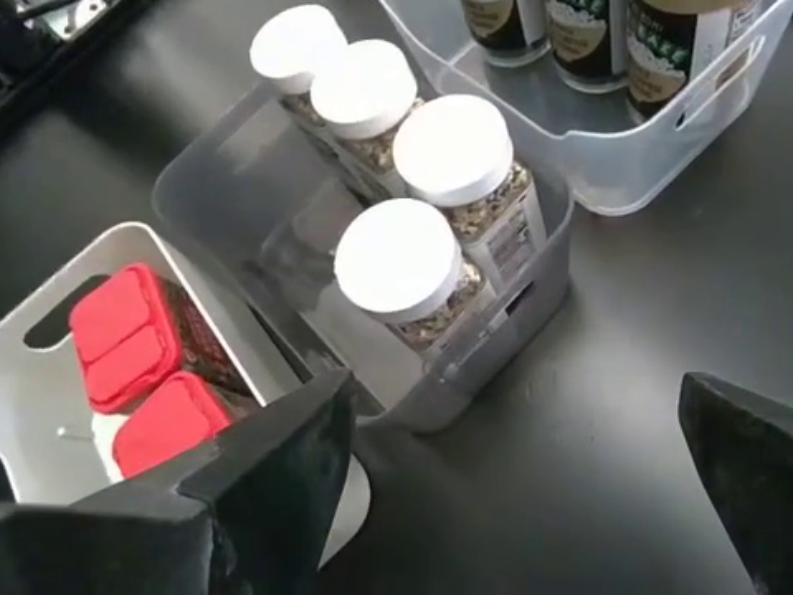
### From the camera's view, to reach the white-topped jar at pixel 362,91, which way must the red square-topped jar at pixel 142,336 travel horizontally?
right

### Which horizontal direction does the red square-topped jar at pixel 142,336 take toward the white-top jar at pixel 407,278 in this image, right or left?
right

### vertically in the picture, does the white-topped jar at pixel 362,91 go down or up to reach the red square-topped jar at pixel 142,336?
down

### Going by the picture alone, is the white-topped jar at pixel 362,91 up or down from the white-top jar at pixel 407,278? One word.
up

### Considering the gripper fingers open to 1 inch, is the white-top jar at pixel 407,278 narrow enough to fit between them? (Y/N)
N

